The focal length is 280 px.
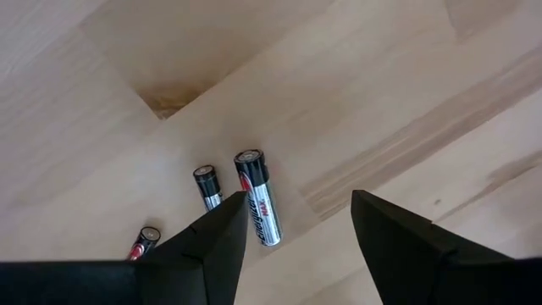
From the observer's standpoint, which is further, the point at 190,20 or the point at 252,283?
the point at 252,283

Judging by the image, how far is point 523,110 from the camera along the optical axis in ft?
0.467

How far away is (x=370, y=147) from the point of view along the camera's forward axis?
5.46 inches

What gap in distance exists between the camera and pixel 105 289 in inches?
1.42

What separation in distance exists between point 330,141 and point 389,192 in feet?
0.159

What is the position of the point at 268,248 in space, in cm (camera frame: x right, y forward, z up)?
(-0.3, 15.5, -5.3)

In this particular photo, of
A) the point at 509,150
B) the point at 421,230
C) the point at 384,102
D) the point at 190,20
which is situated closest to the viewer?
the point at 421,230

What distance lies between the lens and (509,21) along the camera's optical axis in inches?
4.84

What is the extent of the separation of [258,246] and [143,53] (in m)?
0.110

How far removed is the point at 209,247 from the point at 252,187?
2.60 inches

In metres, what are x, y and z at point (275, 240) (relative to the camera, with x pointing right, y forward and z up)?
(0.002, 0.141, -0.044)

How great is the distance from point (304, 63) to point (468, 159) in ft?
0.355

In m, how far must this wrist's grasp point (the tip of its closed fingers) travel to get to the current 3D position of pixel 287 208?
0.039

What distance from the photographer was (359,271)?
0.172 m

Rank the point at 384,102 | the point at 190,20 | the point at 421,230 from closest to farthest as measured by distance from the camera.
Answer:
the point at 421,230 < the point at 190,20 < the point at 384,102

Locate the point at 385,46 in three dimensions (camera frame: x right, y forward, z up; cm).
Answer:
(5.0, 12.0, 4.7)

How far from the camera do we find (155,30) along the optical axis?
0.346 feet

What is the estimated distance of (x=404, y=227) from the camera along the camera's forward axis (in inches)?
2.92

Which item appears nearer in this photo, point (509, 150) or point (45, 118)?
point (45, 118)

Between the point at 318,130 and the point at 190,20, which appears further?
the point at 318,130

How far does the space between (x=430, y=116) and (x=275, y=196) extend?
8.8 centimetres

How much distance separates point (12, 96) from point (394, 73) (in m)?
0.160

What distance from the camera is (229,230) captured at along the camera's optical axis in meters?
0.076

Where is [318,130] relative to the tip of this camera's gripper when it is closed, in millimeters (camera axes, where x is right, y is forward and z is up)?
(11, 22, 30)

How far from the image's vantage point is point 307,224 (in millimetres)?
152

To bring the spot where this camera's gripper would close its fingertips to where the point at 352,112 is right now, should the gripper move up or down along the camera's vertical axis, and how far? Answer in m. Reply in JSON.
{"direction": "up", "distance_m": 0.038}

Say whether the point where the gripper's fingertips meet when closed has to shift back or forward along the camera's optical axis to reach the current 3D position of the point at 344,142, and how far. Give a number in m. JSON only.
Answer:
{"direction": "forward", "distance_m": 0.026}
